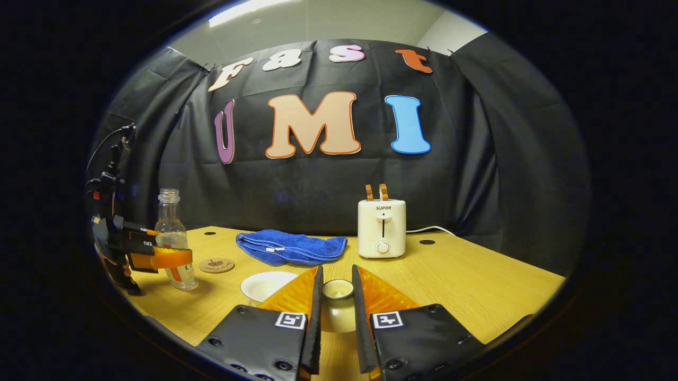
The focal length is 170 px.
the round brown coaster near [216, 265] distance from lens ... 0.301 meters
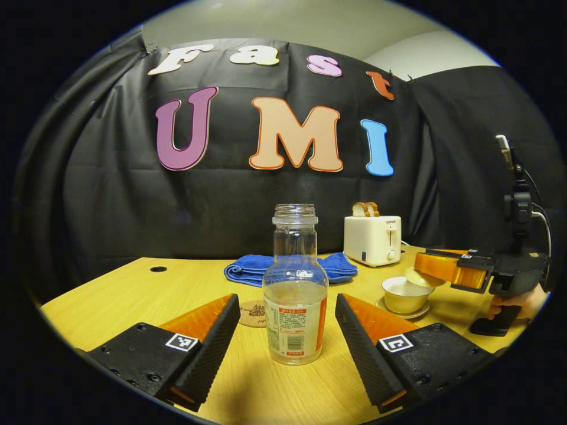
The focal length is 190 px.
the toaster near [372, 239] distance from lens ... 0.480 meters
